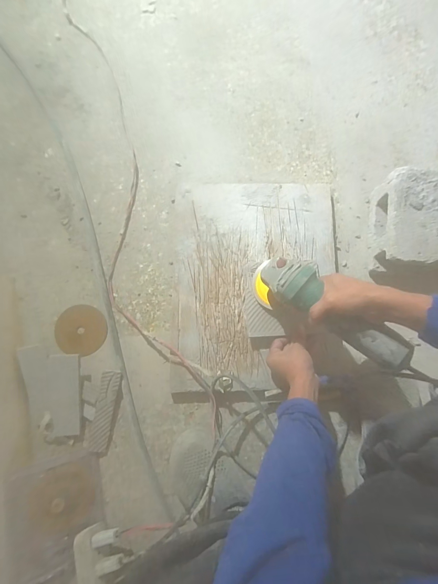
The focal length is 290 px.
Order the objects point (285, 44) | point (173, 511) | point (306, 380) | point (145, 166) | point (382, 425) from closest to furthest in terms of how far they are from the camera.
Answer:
point (382, 425)
point (306, 380)
point (173, 511)
point (145, 166)
point (285, 44)

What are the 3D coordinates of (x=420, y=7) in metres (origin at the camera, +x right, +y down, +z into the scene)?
(0.527, -0.743, 0.766)

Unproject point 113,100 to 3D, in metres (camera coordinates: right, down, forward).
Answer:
(-0.250, -0.454, 0.697)

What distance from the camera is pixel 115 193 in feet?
2.128

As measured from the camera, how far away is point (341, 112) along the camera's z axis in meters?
0.696

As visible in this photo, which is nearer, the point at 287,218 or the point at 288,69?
the point at 287,218

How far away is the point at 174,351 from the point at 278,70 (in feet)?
2.334

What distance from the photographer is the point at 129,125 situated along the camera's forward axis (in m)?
0.682

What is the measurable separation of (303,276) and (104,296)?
398 millimetres

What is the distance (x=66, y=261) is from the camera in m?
0.621

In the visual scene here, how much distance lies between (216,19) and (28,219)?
67.9 centimetres

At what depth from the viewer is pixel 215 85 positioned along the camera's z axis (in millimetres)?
705

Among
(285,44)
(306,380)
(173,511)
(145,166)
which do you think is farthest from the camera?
(285,44)

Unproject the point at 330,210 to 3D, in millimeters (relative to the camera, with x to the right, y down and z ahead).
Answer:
(234, -171, 619)

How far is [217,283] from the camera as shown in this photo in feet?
1.956

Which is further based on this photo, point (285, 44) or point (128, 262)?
point (285, 44)

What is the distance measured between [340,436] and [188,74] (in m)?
0.874

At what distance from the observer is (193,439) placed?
52.6 centimetres

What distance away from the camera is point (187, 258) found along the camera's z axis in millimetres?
603

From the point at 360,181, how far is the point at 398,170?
0.323ft

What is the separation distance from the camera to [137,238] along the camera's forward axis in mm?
631

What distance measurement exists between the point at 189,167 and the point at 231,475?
0.620 metres

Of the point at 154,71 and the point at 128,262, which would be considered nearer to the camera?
the point at 128,262
